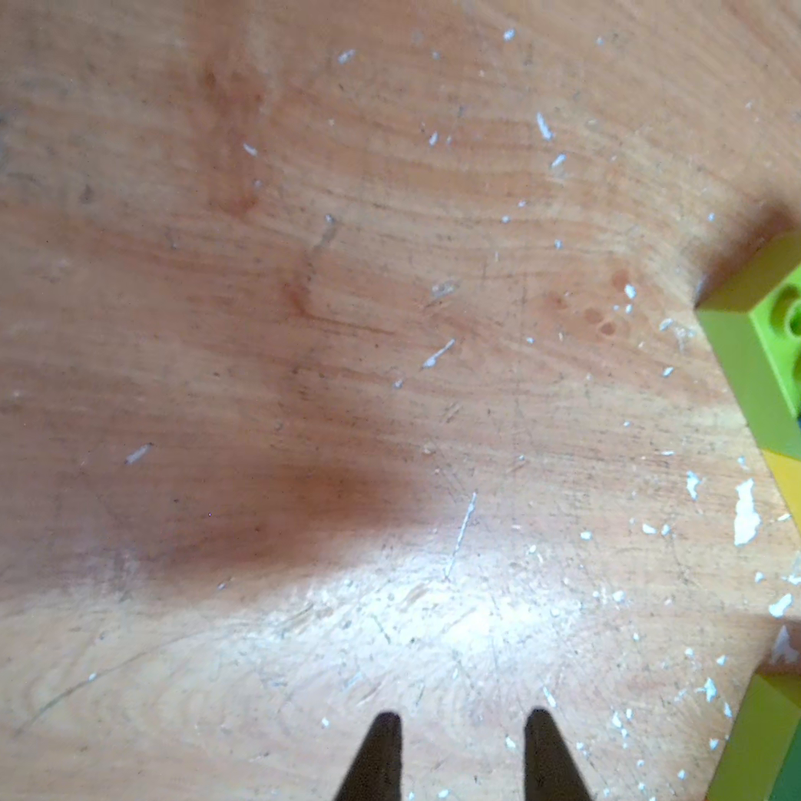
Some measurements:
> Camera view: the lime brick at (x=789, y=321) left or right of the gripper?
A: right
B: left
A
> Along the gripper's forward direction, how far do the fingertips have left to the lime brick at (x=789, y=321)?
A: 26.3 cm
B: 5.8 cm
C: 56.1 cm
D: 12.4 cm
B
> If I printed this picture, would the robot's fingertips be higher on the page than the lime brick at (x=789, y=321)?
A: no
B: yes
A
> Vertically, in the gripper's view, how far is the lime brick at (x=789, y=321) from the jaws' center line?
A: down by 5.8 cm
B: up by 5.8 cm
B
